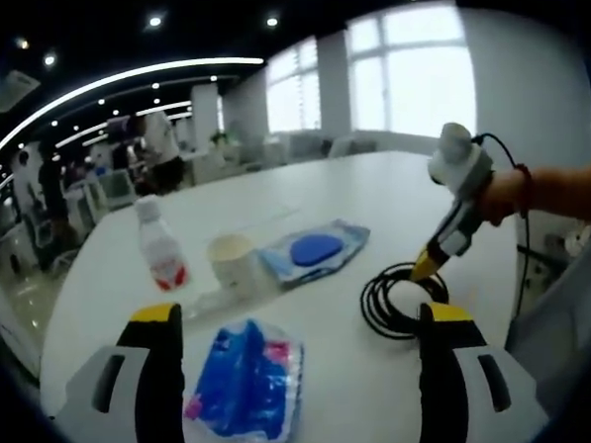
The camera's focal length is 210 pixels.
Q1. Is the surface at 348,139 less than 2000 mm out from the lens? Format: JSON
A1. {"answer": true}

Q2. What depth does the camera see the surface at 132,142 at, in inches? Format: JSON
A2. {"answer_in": 89.2}

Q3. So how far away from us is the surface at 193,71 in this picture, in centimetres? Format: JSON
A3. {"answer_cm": 366.1}

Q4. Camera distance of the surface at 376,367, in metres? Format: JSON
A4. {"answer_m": 0.175}

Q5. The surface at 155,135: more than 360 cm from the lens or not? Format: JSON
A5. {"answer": false}

